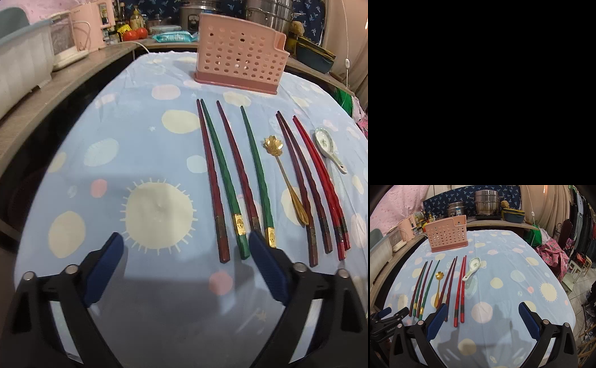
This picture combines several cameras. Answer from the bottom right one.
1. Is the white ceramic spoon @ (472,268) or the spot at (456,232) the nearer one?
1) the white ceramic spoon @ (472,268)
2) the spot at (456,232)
1
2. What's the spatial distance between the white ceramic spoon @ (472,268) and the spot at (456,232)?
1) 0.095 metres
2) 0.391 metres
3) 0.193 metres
3
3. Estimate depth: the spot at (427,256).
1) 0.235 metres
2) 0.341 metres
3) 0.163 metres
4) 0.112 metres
2
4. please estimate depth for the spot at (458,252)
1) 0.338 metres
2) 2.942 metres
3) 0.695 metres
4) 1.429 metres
1
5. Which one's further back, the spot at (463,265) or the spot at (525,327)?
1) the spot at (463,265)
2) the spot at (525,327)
1
